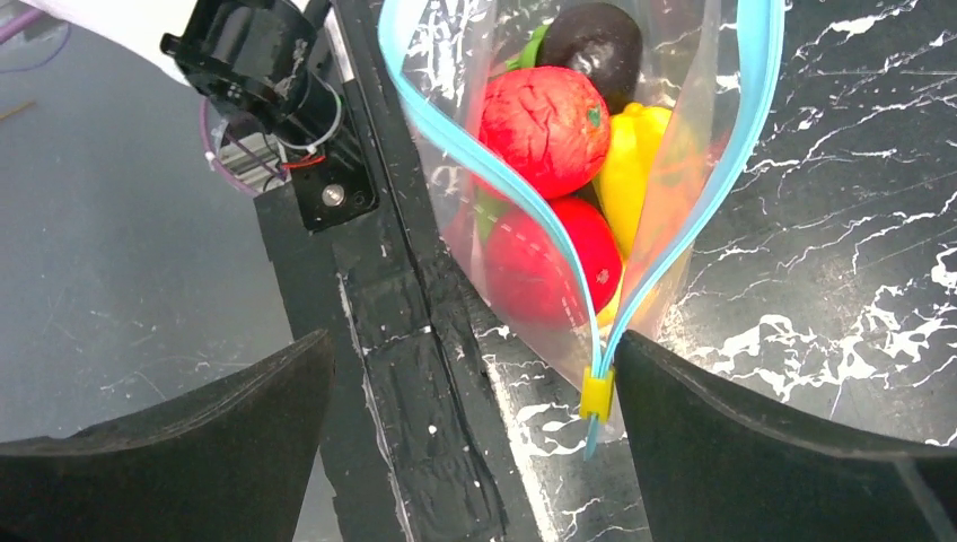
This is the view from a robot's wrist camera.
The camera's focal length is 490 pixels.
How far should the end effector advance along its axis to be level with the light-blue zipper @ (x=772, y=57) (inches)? 1.7 inches
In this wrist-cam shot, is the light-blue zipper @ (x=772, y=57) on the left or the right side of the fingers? right
